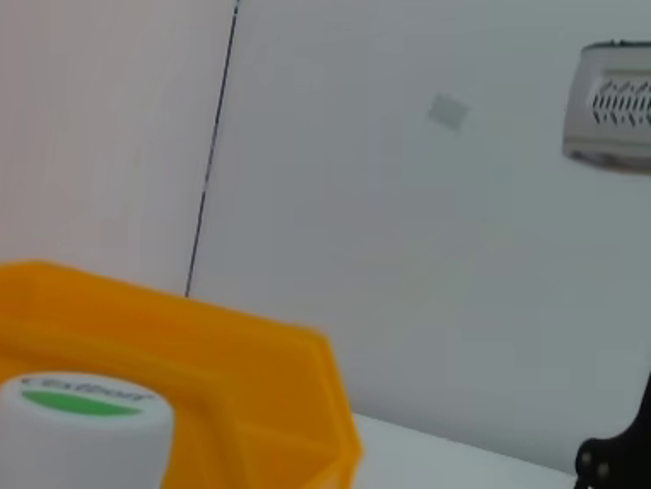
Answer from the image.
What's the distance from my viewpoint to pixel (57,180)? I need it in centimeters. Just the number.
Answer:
71.7
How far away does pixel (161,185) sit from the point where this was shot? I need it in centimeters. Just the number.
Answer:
85.9
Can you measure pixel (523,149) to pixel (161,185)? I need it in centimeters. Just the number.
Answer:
29.6
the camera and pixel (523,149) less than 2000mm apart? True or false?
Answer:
True.
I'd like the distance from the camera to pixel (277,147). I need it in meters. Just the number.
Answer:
0.914
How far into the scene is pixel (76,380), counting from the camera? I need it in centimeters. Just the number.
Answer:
20.3
